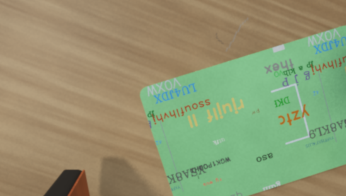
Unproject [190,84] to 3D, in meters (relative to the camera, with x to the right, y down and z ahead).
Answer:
(0.007, -0.005, 0.126)

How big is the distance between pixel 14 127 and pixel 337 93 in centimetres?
12.5

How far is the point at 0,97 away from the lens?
129mm

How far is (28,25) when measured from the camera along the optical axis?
0.413 ft

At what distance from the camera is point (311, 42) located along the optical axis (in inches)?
4.84

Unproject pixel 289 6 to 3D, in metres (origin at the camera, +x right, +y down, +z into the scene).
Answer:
(0.044, -0.035, 0.122)

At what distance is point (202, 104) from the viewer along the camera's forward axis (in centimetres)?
12.7

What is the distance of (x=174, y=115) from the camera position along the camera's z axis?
12.8 cm

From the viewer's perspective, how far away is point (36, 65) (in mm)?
128

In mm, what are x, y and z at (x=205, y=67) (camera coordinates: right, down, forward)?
(12, -12, 126)

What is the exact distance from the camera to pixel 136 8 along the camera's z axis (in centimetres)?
12.4

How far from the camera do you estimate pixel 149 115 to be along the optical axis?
128 millimetres

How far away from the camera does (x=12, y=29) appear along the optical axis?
0.414 ft
